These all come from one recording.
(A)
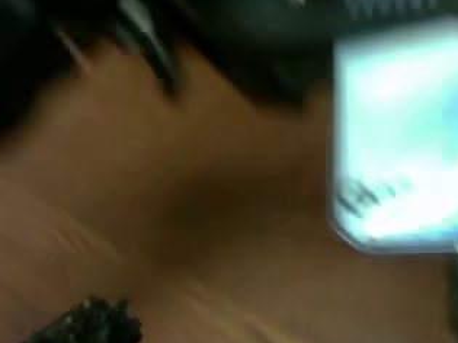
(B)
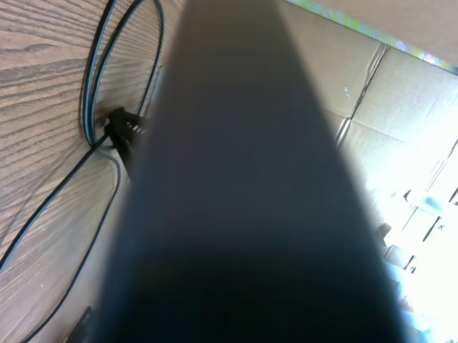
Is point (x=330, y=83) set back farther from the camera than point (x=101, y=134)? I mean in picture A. Nope.
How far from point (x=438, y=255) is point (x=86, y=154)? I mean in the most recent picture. Around 111.3 centimetres.
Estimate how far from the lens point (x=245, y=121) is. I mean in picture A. Close to 44.2 centimetres.
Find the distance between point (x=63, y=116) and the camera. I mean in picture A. Somewhere near 55.3 centimetres.
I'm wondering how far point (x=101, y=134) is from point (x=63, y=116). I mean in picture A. Roughly 7.0 centimetres in a straight line.
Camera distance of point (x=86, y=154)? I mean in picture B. Estimated at 32.5 centimetres.
